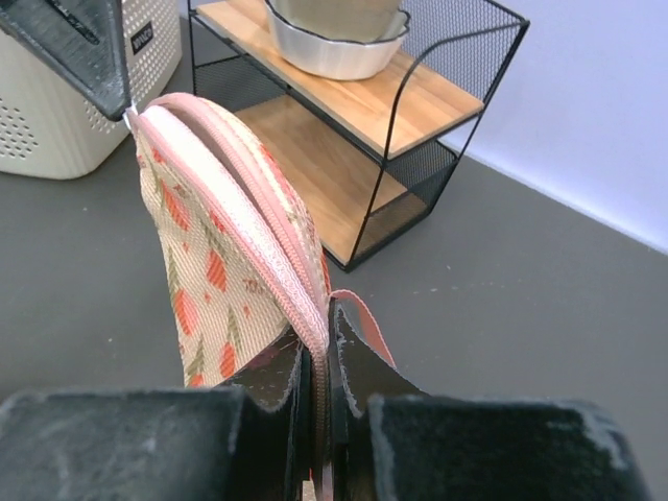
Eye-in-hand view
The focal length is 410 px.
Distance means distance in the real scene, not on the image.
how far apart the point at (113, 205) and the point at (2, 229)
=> 10.7 centimeters
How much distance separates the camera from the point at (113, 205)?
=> 46.4 centimeters
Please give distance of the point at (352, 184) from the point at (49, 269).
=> 34.9 centimeters
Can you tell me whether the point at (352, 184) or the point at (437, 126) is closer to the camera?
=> The point at (437, 126)
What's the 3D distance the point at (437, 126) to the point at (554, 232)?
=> 30.5 centimeters
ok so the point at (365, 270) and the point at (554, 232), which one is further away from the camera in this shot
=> The point at (554, 232)
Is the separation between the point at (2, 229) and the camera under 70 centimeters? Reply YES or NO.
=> YES
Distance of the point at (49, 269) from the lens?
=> 40.3 centimeters
